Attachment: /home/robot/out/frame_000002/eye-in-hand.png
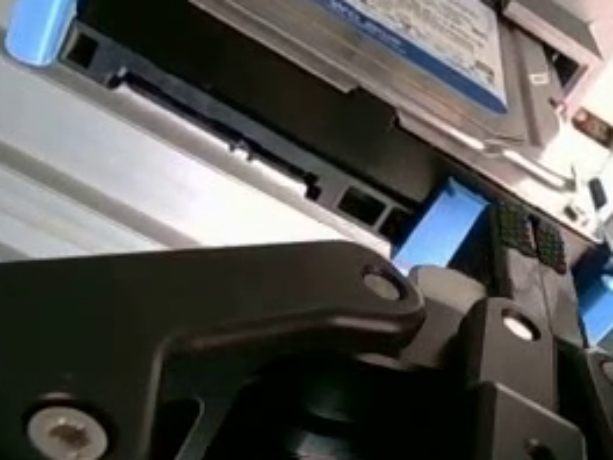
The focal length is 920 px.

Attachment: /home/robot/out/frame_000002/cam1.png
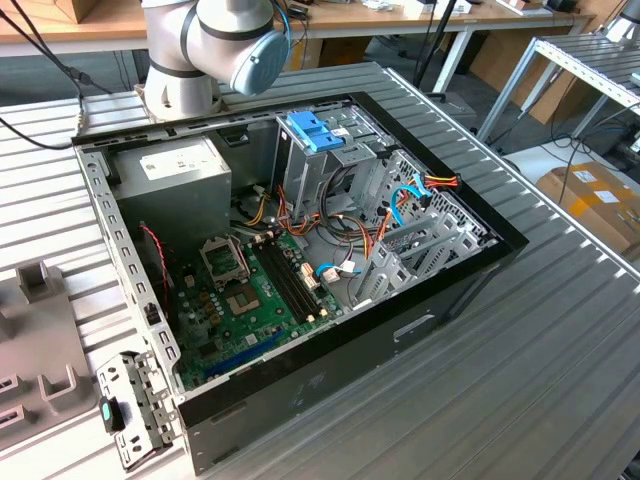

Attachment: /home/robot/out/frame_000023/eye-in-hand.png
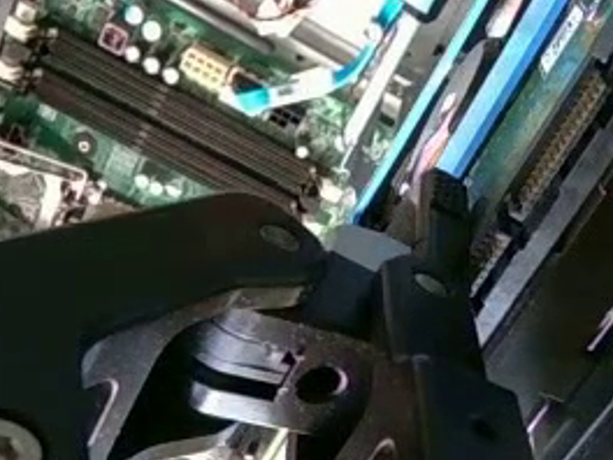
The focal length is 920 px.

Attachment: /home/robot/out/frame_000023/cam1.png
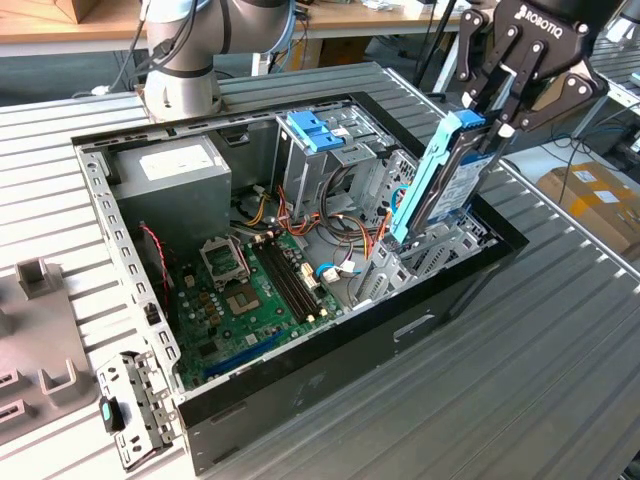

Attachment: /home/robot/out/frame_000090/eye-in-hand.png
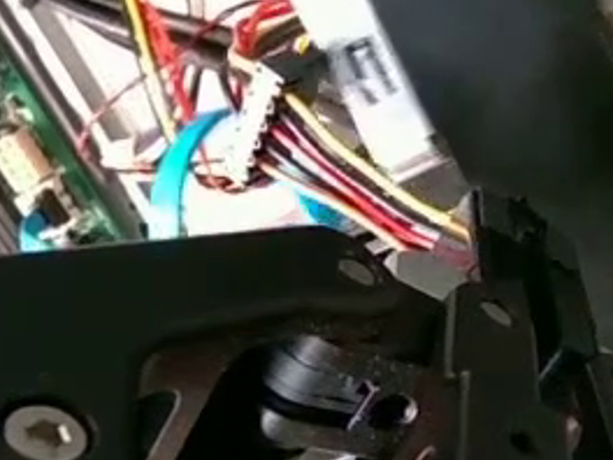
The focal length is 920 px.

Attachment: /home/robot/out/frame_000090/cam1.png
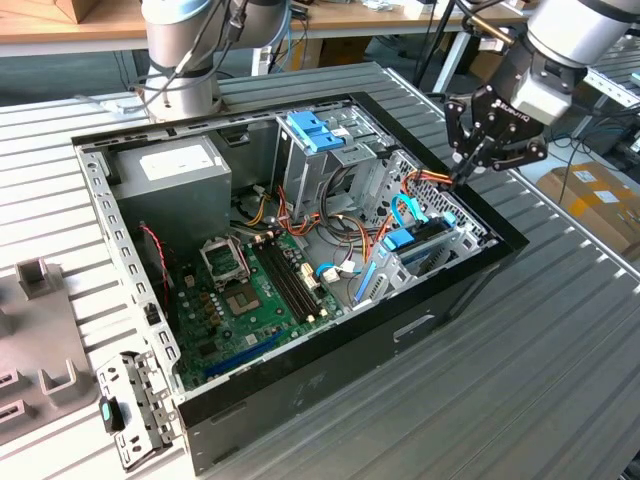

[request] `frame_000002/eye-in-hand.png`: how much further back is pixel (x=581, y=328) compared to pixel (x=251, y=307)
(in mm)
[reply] 38
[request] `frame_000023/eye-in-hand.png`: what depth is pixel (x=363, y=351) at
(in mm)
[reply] 116
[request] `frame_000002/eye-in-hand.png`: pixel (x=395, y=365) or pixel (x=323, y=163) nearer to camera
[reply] pixel (x=395, y=365)
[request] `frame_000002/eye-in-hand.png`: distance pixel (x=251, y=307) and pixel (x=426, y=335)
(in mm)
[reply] 28
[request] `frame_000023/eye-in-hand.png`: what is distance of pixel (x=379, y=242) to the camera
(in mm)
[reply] 137
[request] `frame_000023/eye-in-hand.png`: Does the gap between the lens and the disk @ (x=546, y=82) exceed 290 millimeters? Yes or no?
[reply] No
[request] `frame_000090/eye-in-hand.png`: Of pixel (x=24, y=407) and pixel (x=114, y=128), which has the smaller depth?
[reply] pixel (x=24, y=407)
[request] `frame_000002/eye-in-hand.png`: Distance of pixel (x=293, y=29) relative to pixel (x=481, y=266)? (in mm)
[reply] 55
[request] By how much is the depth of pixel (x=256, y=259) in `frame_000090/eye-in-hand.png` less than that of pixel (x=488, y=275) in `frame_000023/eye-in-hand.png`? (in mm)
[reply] 32
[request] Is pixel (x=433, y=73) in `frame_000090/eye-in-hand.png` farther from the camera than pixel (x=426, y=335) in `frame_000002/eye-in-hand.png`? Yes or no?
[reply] Yes
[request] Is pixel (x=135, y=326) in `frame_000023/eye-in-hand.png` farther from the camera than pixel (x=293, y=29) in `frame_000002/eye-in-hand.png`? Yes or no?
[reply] No
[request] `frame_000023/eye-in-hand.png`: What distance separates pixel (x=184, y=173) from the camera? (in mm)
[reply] 448
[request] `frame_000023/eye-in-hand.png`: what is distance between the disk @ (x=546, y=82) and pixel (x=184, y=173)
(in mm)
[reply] 314
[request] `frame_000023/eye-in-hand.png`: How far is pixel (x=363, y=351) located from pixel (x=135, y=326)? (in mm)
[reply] 35
